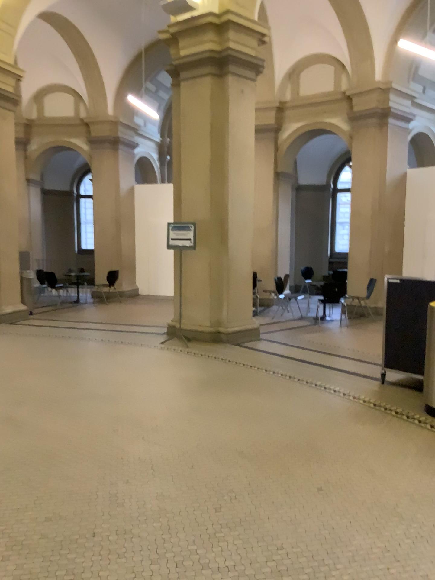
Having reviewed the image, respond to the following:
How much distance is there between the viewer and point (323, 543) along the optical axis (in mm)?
2492

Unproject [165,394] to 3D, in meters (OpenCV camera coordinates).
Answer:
(-0.52, 1.04, 4.80)

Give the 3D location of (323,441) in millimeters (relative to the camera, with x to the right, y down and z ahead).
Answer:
(803, 1168, 3703)

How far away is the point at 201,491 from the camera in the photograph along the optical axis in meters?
2.97

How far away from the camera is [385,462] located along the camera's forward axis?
3.37 meters

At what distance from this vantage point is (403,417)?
4.22 metres

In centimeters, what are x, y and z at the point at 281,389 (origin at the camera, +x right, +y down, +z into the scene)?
(64, 103, 496)

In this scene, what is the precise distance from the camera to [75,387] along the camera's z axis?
493cm

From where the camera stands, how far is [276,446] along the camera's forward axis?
3613mm

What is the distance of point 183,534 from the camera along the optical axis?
2547mm

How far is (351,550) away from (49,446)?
7.30 feet

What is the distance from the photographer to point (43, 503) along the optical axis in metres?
2.83

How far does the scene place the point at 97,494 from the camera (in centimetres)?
293

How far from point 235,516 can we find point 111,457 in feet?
3.61
